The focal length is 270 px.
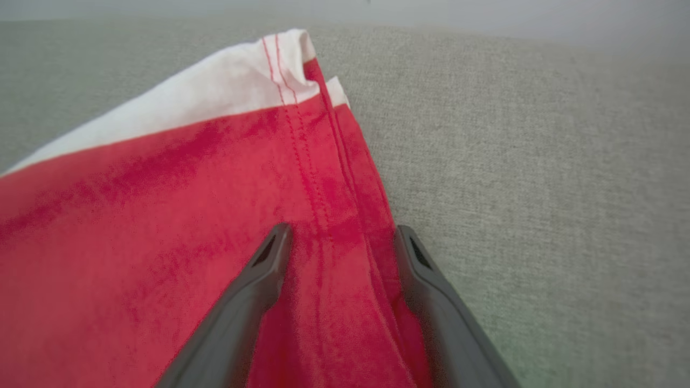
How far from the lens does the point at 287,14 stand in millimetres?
171

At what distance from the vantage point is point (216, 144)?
11.4 centimetres

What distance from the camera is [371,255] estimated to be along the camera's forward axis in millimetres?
94

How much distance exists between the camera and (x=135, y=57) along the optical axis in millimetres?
151

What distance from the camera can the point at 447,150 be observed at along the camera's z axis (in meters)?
0.112

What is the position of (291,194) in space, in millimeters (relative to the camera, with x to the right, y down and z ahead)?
(-20, 0, 105)

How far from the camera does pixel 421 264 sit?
8.1cm

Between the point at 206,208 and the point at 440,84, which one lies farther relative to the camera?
the point at 440,84

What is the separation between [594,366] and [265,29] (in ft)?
0.712

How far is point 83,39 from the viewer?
0.165 metres

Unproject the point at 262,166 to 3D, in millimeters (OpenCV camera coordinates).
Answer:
(-34, -11, 110)

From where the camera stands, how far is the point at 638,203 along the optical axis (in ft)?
0.323

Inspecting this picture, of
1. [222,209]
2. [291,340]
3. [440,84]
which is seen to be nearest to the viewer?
[291,340]

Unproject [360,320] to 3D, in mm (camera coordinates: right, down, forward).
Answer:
(6, 40, 84)

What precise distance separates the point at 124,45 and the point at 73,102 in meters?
0.049

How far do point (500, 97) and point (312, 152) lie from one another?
93mm

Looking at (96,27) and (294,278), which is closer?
(294,278)

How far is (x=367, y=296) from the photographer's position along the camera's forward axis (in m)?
0.087

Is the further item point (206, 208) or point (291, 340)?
point (206, 208)

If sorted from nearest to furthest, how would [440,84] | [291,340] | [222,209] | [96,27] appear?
[291,340] < [222,209] < [440,84] < [96,27]

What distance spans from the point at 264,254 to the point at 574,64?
17.6cm

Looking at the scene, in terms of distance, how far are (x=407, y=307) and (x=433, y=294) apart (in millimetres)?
17

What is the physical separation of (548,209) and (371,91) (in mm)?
91
